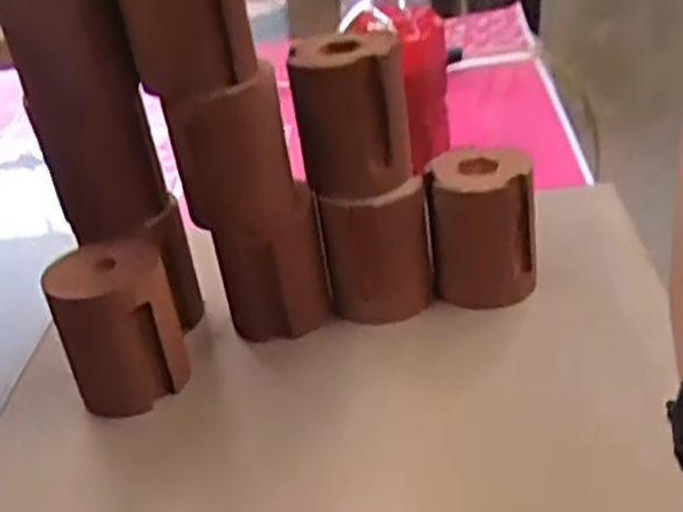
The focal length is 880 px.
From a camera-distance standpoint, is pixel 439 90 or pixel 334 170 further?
pixel 439 90

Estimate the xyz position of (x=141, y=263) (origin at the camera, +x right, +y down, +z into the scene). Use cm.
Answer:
(-13.0, 0.5, 57.8)

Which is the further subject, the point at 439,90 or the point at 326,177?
the point at 439,90

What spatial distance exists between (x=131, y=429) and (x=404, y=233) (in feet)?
0.746

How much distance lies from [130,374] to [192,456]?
67mm

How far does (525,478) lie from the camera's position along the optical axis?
59.1 centimetres

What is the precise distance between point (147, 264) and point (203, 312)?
0.132m

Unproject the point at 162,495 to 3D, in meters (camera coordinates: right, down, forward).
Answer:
(-0.111, 0.148, 0.548)

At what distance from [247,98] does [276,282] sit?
13.6 centimetres

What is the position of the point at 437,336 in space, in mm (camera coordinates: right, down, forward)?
(70, 59, 638)

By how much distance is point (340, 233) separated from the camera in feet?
2.046

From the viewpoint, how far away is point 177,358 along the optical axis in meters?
0.610

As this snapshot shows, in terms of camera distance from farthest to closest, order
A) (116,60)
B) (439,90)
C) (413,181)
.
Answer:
1. (439,90)
2. (413,181)
3. (116,60)

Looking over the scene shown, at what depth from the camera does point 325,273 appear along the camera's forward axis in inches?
25.39

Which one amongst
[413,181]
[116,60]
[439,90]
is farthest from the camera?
[439,90]

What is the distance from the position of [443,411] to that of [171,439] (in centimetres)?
18.7

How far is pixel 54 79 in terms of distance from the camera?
561 mm

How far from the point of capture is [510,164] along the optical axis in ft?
2.052

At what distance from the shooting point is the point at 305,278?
0.632 meters

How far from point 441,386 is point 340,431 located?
0.274ft

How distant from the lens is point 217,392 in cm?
61.5

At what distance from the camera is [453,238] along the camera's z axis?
0.640 metres

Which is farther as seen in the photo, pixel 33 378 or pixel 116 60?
pixel 33 378
